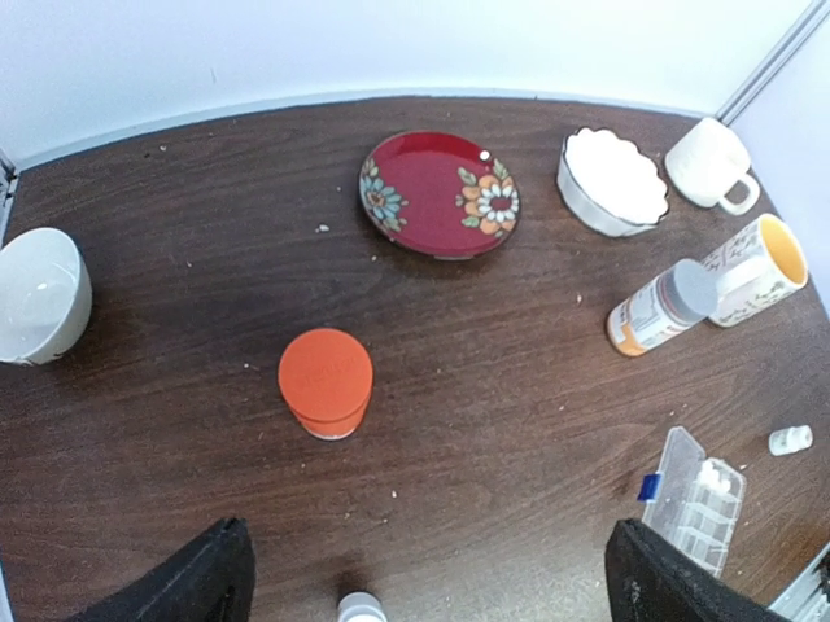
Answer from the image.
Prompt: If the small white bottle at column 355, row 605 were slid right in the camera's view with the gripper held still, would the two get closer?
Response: yes

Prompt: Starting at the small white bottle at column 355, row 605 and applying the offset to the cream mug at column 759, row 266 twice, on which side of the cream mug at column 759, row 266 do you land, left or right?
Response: right

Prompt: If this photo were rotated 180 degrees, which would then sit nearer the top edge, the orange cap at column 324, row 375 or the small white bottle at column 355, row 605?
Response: the small white bottle

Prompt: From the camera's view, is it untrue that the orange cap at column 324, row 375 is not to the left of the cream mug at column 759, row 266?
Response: yes

